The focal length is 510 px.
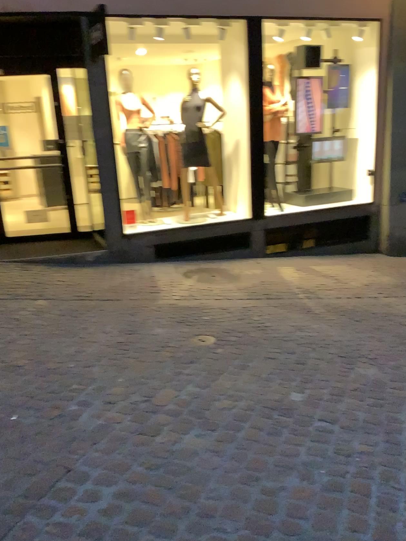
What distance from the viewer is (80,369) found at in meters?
3.12

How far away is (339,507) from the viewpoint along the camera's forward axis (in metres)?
1.91

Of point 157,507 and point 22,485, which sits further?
point 22,485

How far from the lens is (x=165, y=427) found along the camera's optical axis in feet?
8.08

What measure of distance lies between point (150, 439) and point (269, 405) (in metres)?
0.70

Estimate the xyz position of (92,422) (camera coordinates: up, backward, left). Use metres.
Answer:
(-0.74, -2.48, 0.54)

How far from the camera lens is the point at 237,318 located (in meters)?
4.28

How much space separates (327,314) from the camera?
179 inches

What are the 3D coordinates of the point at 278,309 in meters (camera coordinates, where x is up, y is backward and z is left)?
(-0.35, -4.64, -0.69)

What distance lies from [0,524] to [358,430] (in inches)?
63.8

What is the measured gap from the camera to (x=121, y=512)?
73.2 inches

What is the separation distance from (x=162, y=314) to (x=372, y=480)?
256 centimetres

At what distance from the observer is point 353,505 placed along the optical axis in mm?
1931

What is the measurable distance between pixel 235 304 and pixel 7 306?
2011 mm

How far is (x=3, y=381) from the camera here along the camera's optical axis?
9.64ft

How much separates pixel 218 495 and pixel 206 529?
0.19 m

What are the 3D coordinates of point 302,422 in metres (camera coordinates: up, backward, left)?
(-0.76, -2.54, -0.50)

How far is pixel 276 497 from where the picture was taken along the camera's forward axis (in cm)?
196

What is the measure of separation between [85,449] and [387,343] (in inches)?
94.4
